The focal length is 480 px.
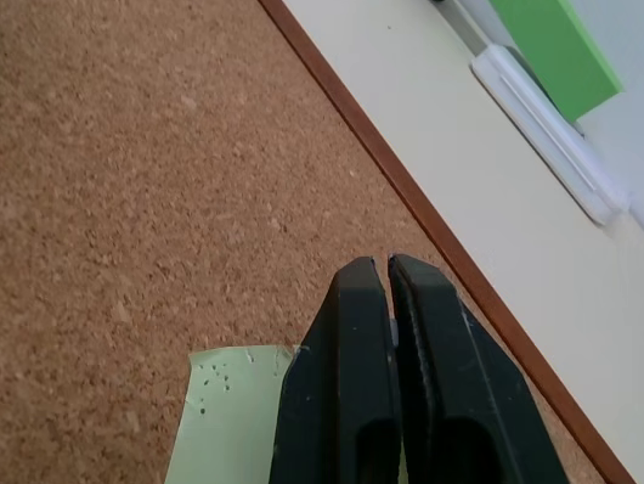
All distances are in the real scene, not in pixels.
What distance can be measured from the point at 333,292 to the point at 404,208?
144 millimetres

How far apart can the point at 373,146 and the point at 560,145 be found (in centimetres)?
26.6

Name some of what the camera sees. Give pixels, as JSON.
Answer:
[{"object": "green note", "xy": [225, 434]}]

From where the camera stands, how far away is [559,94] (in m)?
0.425

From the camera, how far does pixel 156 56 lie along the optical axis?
0.170m

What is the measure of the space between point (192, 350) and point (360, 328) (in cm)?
6.4

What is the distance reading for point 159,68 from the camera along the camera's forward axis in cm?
16.8

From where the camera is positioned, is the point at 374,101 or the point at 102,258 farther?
the point at 374,101

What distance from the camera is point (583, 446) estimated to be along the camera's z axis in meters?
0.201

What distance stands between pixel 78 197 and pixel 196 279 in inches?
1.44

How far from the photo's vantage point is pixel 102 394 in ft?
0.339

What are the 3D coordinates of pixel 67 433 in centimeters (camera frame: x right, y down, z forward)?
(-5.0, 3.8, 9.6)

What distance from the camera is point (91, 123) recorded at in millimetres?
138

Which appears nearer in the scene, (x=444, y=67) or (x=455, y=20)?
(x=444, y=67)

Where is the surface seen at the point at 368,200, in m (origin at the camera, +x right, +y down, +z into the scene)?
(0.020, -0.018, 0.204)

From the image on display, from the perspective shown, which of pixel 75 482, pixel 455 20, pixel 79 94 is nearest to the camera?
pixel 75 482

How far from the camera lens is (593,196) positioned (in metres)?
0.409

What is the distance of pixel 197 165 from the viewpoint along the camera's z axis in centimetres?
15.4
